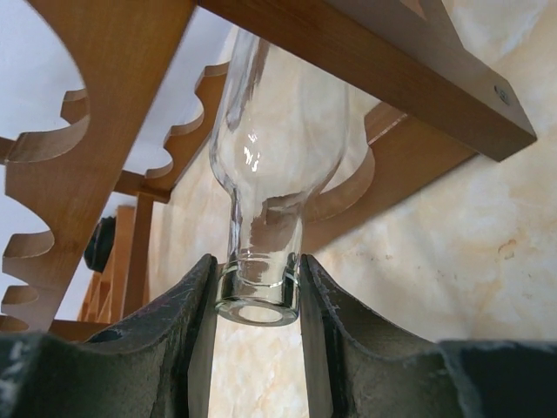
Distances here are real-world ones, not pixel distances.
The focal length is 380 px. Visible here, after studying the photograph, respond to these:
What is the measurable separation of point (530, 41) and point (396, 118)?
0.207 ft

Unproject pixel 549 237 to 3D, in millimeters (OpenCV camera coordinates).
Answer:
(86, 9, 119)

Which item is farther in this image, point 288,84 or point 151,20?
point 288,84

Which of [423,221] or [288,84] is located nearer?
[288,84]

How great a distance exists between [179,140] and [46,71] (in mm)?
213

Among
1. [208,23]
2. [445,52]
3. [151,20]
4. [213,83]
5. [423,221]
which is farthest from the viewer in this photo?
[208,23]

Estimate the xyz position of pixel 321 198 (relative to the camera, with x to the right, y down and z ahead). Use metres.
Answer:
(0.021, -0.005, 0.185)

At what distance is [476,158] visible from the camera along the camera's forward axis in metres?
0.146

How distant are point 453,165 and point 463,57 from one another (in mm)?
41

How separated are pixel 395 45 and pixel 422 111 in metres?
0.027

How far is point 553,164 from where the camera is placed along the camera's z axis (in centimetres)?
12.3

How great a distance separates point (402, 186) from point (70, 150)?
127 millimetres

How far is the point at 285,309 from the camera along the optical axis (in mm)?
91

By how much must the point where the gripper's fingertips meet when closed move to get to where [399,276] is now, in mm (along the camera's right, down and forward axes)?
(59, 8, 16)

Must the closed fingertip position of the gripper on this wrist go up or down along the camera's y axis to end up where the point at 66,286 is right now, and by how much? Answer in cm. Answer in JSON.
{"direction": "down", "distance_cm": 2.8}

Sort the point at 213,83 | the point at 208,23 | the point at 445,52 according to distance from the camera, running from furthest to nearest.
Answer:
1. the point at 208,23
2. the point at 213,83
3. the point at 445,52

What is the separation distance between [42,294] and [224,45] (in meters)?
0.378

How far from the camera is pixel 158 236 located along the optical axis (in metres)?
0.531

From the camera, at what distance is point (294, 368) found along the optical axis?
0.142 feet

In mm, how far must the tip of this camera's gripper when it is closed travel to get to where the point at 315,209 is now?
49

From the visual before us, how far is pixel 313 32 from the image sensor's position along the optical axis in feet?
0.290

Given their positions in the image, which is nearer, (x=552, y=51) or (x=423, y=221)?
(x=552, y=51)

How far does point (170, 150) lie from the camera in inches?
17.78

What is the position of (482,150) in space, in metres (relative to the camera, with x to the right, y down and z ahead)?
(0.071, -0.020, 0.132)

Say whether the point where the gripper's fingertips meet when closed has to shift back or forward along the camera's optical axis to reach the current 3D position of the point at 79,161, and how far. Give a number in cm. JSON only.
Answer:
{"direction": "back", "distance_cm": 1.8}

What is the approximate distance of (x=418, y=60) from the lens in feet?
0.323

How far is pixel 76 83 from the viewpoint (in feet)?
1.623
